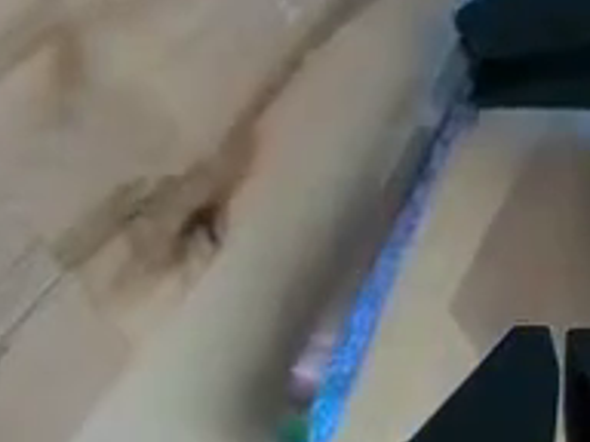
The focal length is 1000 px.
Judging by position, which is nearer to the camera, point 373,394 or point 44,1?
point 44,1

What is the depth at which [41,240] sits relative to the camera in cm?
10.9

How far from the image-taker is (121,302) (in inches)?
4.52

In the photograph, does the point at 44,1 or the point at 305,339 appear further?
the point at 305,339

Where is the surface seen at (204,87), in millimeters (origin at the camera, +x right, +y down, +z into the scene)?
(-11, -17, 129)

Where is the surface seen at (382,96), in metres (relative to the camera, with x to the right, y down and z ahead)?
(0.014, -0.020, 0.157)

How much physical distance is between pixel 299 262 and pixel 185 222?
0.02m

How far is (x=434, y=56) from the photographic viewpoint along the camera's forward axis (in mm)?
170

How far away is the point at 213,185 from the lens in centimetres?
12.8

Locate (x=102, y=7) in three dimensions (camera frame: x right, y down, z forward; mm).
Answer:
(-22, -25, 119)

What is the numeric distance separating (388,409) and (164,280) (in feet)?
0.15

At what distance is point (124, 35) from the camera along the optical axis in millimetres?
120

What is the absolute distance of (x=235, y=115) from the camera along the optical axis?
5.20 inches

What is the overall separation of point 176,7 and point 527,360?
6.5cm

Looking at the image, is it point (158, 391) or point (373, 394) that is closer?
point (158, 391)

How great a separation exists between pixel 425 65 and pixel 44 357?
0.287 ft

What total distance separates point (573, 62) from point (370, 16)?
0.144 ft

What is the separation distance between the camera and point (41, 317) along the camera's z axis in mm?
107

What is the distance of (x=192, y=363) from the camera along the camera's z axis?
12.1cm

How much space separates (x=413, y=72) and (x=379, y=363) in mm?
49

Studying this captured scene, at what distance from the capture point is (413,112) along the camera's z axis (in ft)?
0.53
